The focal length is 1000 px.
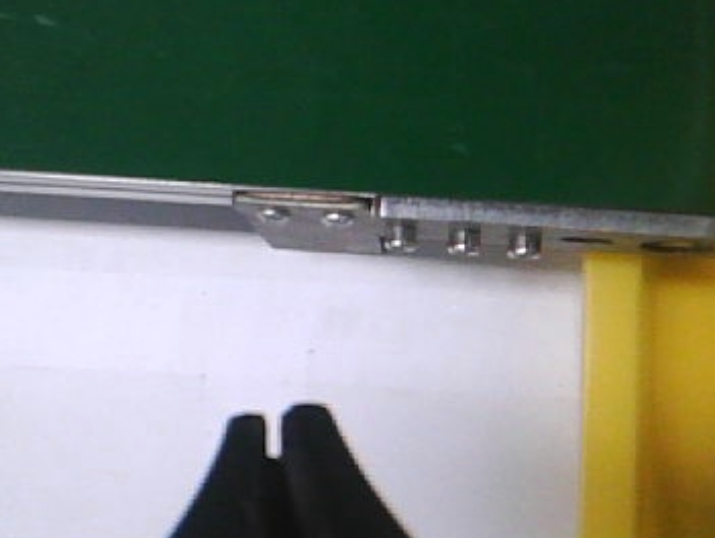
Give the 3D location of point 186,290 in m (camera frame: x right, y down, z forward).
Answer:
(-0.052, 0.007, 0.300)

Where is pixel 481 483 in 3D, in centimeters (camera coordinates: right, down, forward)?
(3.4, 5.9, 28.7)

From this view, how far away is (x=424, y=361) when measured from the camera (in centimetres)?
29.3

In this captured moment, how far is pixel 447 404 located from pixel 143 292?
0.096 metres

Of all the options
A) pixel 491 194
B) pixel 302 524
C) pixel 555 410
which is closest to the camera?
pixel 302 524

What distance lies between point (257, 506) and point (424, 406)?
203 millimetres

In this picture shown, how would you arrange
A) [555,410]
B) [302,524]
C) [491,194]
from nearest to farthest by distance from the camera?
[302,524]
[491,194]
[555,410]

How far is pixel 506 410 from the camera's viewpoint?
0.951 feet

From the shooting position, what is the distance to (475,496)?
28.7cm

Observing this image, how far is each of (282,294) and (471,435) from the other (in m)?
0.067

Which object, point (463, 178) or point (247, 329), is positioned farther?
point (247, 329)

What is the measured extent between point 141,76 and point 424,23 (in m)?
0.068

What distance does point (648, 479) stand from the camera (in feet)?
0.895

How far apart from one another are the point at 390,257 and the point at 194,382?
69 mm

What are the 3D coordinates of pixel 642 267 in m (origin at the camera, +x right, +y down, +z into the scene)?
(0.071, -0.001, 0.262)

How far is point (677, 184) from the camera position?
227mm

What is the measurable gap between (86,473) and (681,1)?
204 millimetres

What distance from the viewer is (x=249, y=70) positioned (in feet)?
0.769

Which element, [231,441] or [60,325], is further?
[60,325]

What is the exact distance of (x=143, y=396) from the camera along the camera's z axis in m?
0.296

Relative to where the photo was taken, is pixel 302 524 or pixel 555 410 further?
pixel 555 410

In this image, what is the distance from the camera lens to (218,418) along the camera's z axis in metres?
0.294

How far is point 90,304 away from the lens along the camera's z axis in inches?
11.82
